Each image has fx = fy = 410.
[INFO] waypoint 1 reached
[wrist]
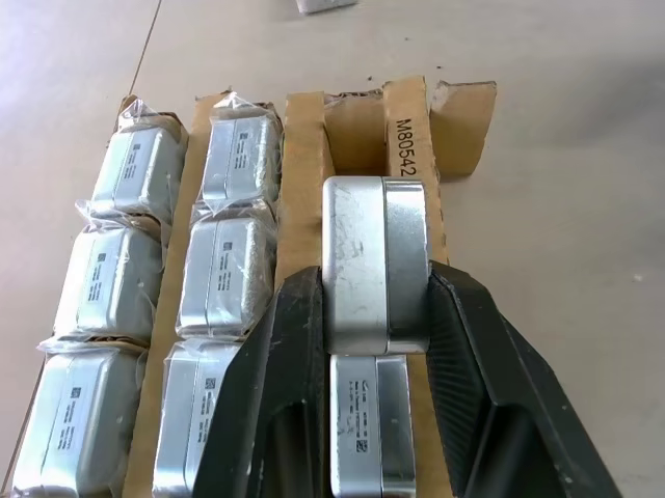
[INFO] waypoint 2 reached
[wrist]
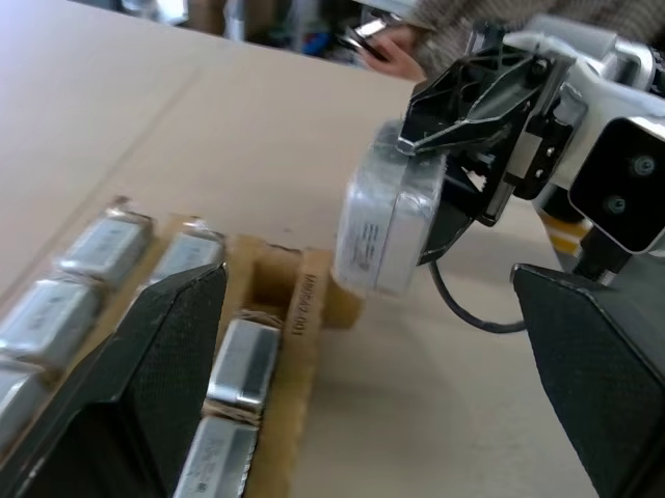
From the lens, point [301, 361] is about 20.4 cm away.
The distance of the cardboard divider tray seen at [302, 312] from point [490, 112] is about 13.9 cm.
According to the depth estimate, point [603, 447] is 6.8 cm from the camera.
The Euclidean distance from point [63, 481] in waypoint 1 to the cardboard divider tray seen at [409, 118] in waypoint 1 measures 17.1 cm.
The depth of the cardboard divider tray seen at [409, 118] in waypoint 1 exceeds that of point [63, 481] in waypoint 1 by 4.8 cm.
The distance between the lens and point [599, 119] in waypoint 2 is 15.4 cm.
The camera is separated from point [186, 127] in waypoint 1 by 23.6 cm.
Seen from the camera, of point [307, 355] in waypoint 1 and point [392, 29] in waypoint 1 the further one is point [392, 29] in waypoint 1.
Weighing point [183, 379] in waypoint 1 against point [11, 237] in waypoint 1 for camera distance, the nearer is point [183, 379] in waypoint 1.
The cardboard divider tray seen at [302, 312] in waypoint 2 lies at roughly 22.4 cm from the camera.
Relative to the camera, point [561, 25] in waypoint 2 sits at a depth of 19.7 cm.
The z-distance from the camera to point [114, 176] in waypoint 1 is 16.4 cm.
